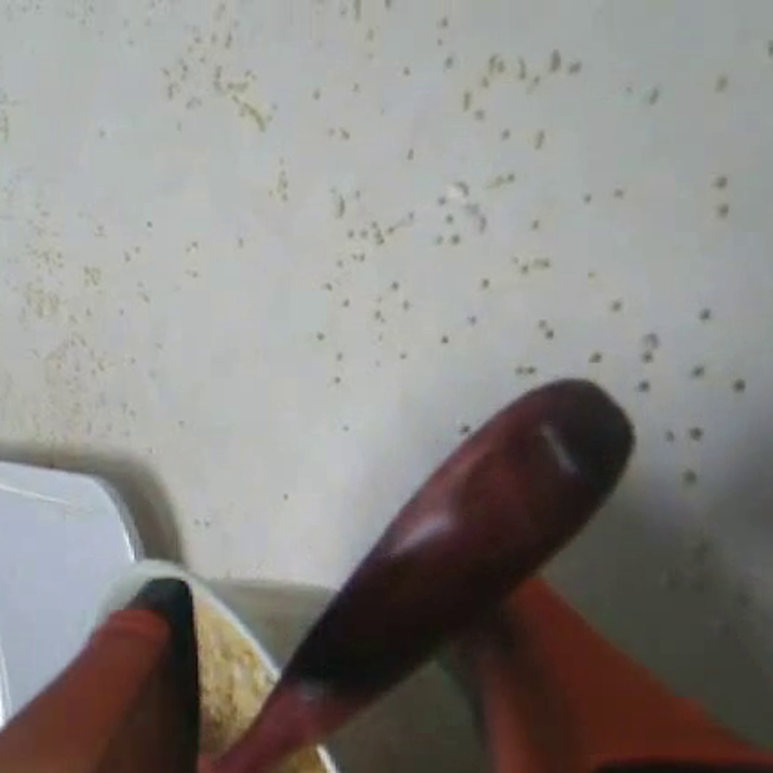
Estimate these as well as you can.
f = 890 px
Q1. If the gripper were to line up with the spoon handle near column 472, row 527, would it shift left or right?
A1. Right.

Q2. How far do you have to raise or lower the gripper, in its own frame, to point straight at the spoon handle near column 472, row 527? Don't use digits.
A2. Up one inch.

